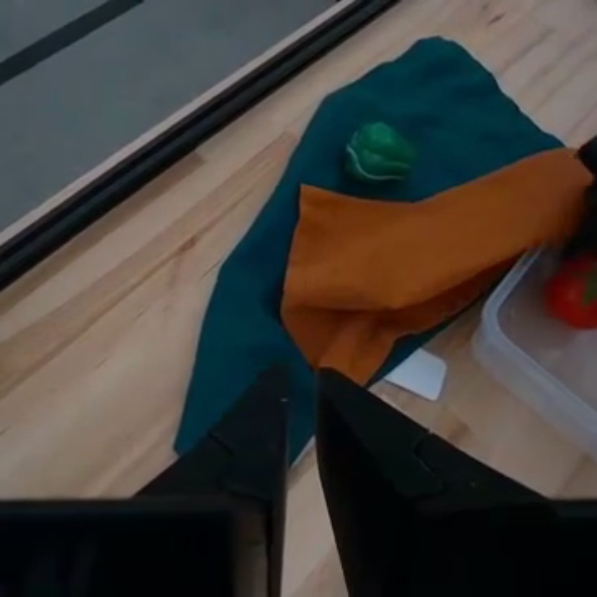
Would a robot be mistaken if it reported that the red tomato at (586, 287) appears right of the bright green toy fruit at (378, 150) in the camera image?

no

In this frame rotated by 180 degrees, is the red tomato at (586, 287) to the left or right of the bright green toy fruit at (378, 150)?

left

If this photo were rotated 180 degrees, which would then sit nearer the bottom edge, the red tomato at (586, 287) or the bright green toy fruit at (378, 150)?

the bright green toy fruit

